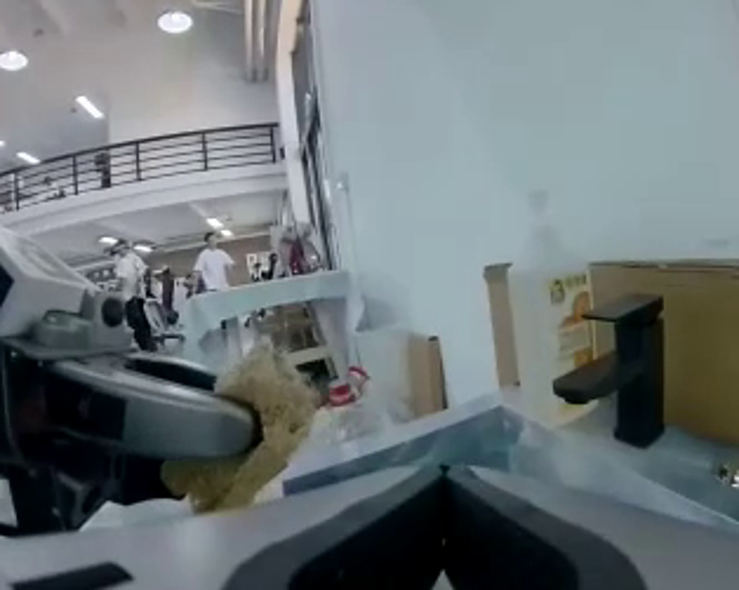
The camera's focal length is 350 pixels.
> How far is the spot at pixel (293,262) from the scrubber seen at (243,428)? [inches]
178.4in.
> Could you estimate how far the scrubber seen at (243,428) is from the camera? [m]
0.153m.
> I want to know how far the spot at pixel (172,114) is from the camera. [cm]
480.9cm.
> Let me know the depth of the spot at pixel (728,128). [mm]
248mm.
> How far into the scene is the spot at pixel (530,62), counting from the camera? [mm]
530mm.
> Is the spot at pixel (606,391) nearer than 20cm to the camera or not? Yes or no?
No.
